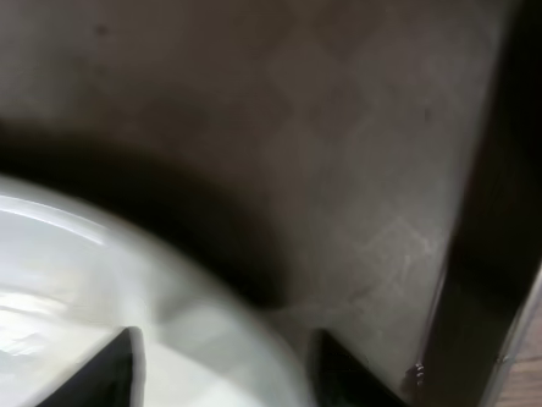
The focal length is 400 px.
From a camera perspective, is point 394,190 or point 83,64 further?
point 394,190

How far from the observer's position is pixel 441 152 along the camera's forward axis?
99mm

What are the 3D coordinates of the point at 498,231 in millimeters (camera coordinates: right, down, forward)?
(59, 7, 110)

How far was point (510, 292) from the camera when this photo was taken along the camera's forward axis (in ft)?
0.392

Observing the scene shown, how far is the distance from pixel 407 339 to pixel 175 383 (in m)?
0.069

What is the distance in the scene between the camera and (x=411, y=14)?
8.5 centimetres

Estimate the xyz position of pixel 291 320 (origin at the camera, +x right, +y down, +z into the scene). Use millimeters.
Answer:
(5, 33, 114)

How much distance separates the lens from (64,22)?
0.076 m

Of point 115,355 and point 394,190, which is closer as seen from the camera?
point 115,355

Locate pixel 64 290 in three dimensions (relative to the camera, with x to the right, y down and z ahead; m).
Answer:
(-0.050, 0.021, 0.091)

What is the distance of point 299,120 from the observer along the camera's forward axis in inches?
3.59

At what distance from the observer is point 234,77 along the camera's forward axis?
85 mm

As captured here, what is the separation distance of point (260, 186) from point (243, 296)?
0.105 feet

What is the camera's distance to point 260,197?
0.097 m

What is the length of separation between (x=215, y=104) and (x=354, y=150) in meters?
0.035

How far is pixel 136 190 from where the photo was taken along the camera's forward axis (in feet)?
0.299

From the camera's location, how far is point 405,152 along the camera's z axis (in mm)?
98

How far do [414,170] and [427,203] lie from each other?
10 mm

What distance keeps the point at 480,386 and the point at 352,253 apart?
0.068 meters
